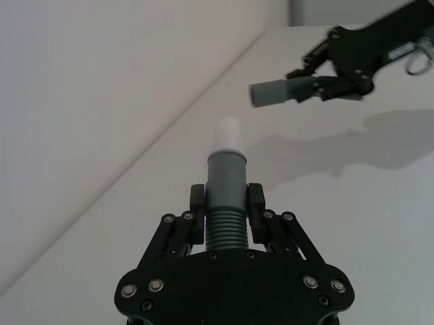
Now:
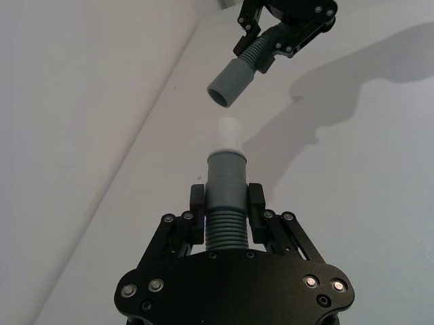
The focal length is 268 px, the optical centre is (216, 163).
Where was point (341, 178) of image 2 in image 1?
[387, 221]
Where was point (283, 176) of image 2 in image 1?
[327, 200]
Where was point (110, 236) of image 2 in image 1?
[140, 203]
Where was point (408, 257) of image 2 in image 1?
out of view
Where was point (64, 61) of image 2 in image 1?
[149, 27]
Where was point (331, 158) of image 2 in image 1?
[380, 199]
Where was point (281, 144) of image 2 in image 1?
[331, 170]
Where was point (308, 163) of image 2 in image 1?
[356, 196]
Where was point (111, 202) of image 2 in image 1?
[147, 172]
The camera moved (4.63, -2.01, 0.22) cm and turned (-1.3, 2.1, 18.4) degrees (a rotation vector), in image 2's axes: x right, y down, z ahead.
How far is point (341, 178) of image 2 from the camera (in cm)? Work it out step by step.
In image 1: (387, 221)
Lens distortion: small
Without the rotation = (387, 221) rotated by (1.3, -2.1, -18.4) degrees = (382, 160)
Parallax in x = 382 − 341 = 41 px
Pixels from centre = 382 − 216 = 166 px
Depth = (focal length × move right − pixels from centre × move ahead) ÷ parallax = (268 × 4.63 − 166 × 0.22) ÷ 41 = (1240.84 − 36.52) ÷ 41 = 1204.32 ÷ 41 = 29.4 cm
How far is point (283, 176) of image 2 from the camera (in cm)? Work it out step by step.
In image 1: (327, 200)
Lens distortion: small
Without the rotation = (327, 200) rotated by (1.3, -2.1, -18.4) degrees = (321, 159)
Parallax in x = 321 − 283 = 38 px
Pixels from centre = 321 − 216 = 105 px
Depth = (focal length × move right − pixels from centre × move ahead) ÷ parallax = (268 × 4.63 − 105 × 0.22) ÷ 38 = (1240.84 − 23.1) ÷ 38 = 1217.74 ÷ 38 = 32.0 cm
